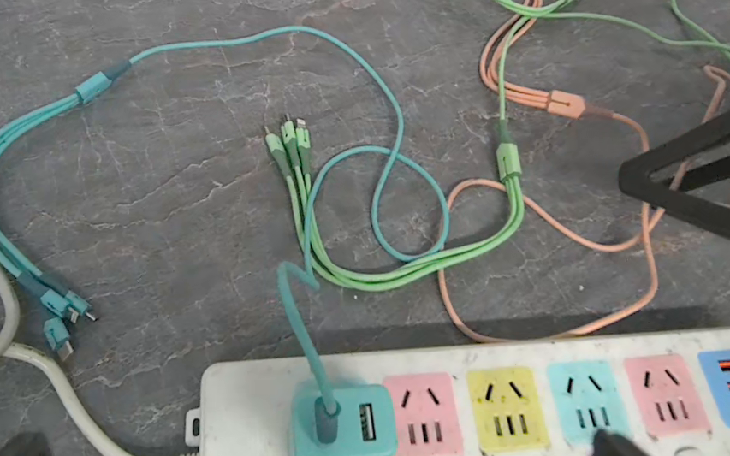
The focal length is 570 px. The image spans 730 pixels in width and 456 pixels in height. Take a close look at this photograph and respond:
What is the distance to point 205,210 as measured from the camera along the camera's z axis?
34.4 centimetres

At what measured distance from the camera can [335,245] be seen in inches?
13.79

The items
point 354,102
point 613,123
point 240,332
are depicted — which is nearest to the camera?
point 240,332

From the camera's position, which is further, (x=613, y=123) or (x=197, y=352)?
(x=613, y=123)

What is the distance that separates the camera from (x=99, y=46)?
38.0cm

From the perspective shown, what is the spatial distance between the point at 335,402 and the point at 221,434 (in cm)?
6.8

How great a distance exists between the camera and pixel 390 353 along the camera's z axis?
29.9 centimetres

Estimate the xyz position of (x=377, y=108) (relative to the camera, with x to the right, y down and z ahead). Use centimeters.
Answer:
(0.8, -7.9, 39.6)

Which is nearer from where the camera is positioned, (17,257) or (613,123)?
(17,257)

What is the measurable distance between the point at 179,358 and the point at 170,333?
0.013 m

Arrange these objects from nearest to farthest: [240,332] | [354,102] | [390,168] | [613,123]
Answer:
[240,332]
[390,168]
[354,102]
[613,123]

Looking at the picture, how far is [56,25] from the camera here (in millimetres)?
381

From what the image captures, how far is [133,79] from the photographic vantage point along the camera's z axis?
374 millimetres

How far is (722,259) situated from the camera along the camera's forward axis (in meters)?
0.392

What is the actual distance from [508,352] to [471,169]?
0.123 m

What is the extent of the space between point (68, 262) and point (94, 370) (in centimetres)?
6.0

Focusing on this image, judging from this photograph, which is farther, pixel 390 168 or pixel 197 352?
pixel 390 168

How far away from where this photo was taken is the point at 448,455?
28.5 cm

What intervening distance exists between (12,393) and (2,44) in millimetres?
223

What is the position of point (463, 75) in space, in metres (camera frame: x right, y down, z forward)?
(0.072, -0.107, 0.422)

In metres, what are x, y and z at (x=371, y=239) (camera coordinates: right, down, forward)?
(0.003, 0.005, 0.356)

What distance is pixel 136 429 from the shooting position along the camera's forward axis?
29.4cm

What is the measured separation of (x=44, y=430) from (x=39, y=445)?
0.745 ft
